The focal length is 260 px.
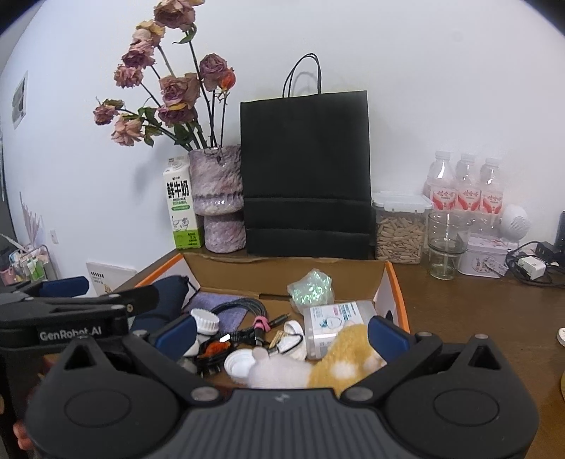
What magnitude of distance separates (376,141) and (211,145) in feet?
1.163

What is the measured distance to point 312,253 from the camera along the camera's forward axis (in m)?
0.529

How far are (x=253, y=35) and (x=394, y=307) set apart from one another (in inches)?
25.82

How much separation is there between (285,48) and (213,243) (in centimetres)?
50.0

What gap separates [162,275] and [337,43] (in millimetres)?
587

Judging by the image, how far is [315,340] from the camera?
0.263 meters

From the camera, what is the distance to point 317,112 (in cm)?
42.5

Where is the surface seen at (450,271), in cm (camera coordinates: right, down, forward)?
(31.0, 3.1, 41.7)

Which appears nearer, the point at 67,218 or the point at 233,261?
the point at 233,261

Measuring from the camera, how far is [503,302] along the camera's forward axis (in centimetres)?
32.4

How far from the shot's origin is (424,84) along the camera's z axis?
0.413 meters

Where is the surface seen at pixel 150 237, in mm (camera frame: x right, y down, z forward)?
(-459, -62, 825)

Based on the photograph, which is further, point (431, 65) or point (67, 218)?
point (67, 218)

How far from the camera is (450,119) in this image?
1.401 ft

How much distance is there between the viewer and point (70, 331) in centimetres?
9.1

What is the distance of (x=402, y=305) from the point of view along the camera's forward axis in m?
0.249

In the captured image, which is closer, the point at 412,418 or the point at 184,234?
the point at 412,418

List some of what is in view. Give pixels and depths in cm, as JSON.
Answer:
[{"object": "plush toy", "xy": [339, 357], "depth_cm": 20.9}, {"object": "black paper bag", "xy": [305, 170], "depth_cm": 47.4}, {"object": "tabletop", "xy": [477, 311], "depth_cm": 32.0}]
